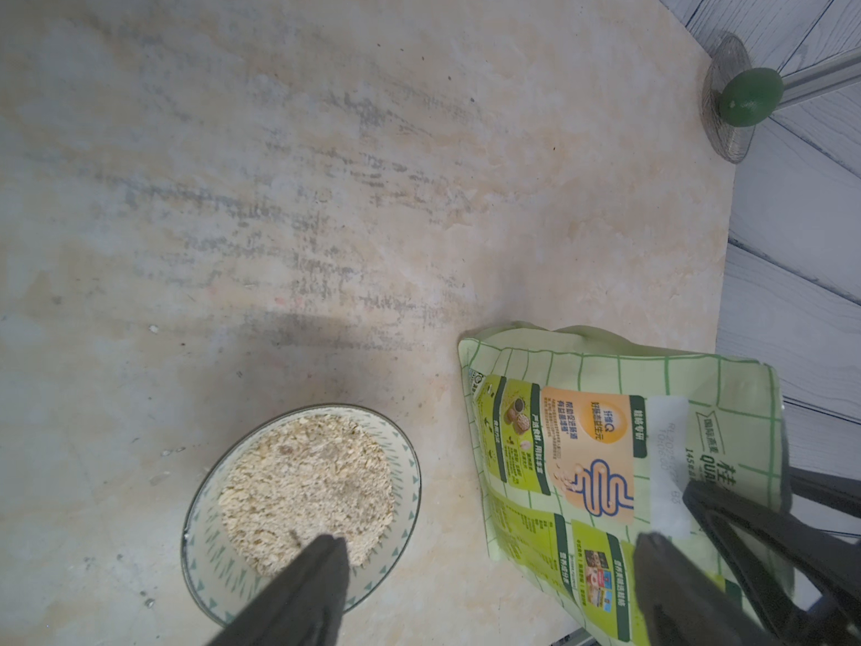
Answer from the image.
From the end effector fingertips to the bowl near (224,582) it is 16.8 cm.
